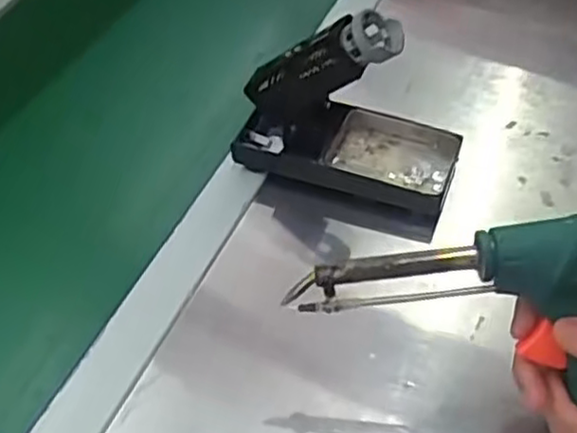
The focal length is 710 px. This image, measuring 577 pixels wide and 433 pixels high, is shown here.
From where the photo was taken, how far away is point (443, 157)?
1.820ft

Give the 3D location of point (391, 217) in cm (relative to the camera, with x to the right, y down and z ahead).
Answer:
(7.8, 0.1, 53.2)

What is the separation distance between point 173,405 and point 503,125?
36.9cm

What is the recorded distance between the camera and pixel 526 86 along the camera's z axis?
2.113 feet

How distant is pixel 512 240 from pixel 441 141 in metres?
0.212

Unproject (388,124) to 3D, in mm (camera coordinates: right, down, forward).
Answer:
(80, -73, 566)

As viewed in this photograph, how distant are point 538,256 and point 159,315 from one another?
15.90 inches

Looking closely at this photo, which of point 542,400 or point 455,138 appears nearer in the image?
point 542,400

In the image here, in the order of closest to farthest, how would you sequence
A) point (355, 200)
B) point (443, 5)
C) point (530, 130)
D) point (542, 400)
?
point (542, 400), point (355, 200), point (530, 130), point (443, 5)

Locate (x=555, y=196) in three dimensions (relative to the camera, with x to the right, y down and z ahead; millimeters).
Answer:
(208, -16, 545)

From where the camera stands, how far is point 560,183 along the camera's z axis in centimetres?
55.3

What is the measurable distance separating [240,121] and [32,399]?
0.791ft

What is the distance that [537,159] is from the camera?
571 mm

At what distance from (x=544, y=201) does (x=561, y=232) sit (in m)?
0.199

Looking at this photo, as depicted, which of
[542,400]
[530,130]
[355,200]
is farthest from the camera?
[530,130]

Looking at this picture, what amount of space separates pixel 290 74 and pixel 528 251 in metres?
0.238

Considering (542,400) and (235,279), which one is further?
(235,279)

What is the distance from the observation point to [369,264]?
0.367 m

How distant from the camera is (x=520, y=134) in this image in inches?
23.23

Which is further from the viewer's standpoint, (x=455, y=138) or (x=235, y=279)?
(x=235, y=279)

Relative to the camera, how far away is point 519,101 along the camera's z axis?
62.4 centimetres

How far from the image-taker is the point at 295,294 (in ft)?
1.246

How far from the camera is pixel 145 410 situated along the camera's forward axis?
424mm
